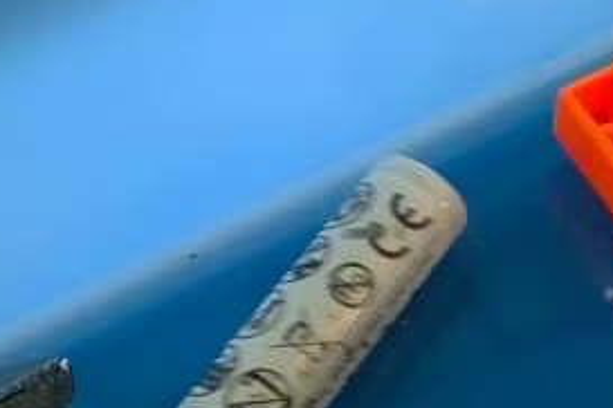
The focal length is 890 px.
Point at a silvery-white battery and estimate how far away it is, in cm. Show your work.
Position in the image: (268, 384)
Edges: (265, 298), (353, 368)
Apparent size = √((353 - 265)² + (368 - 298)²) = 112 px
True size ≈ 1.4 cm
Depth = focal length × true size / apparent size = 890 × 1.4 / 112 = 11.1 cm
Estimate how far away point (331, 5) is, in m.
0.11
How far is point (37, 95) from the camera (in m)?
0.10
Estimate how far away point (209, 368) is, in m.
0.11
